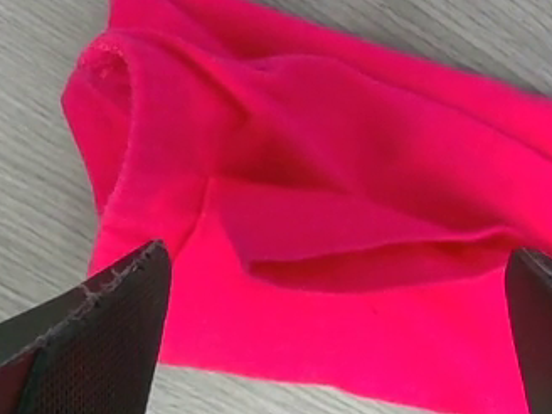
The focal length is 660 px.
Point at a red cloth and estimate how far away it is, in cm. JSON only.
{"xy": [340, 187], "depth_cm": 20.2}
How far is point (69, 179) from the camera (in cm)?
21.7
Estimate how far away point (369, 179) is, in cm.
20.6
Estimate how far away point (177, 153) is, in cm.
18.3
